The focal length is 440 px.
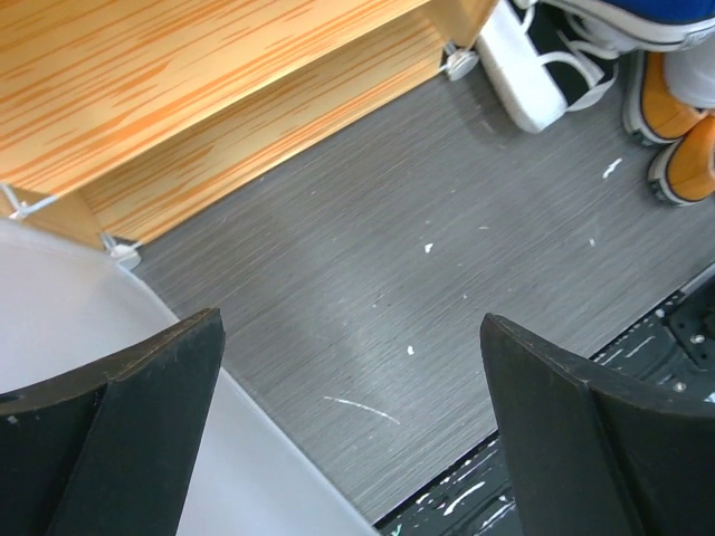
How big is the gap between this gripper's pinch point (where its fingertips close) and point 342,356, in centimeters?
29.0

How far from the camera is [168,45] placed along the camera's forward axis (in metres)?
0.293

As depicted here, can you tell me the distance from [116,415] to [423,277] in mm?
385

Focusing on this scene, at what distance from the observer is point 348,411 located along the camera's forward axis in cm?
42.5

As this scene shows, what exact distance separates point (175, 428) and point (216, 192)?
351 mm

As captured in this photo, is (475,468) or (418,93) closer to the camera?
(475,468)

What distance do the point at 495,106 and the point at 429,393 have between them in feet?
1.048

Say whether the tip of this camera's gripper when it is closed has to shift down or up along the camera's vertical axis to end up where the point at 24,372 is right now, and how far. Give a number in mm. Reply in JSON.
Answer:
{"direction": "down", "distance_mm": 32}

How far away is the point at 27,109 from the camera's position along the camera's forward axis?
10.90 inches

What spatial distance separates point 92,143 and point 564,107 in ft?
1.336

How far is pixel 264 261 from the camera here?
0.435 metres

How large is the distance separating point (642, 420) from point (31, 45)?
0.375 metres

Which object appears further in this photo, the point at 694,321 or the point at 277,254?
the point at 694,321

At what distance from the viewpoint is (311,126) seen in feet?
1.460

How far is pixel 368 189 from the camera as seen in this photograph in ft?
1.497

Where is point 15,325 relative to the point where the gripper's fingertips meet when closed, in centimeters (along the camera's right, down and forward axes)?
(-17.3, 1.2, 7.2)

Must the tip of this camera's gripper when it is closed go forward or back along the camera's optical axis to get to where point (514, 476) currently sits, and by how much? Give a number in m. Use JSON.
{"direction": "back", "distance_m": 0.032}

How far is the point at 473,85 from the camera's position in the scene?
1.591 ft

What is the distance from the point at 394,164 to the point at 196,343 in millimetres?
374

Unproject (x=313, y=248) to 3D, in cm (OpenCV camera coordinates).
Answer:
(-4.5, -2.1, 44.2)

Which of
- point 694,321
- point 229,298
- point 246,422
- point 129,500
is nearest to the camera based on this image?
point 129,500

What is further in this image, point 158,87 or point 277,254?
point 277,254

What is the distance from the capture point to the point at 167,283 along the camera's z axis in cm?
42.3

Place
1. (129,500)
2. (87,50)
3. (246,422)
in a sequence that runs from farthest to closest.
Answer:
(246,422)
(87,50)
(129,500)

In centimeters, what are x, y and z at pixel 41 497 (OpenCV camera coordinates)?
(-4.8, 3.5, 6.6)

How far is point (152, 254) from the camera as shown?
1.394 feet

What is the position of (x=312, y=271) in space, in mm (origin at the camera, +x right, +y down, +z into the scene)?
(-46, 2, 439)
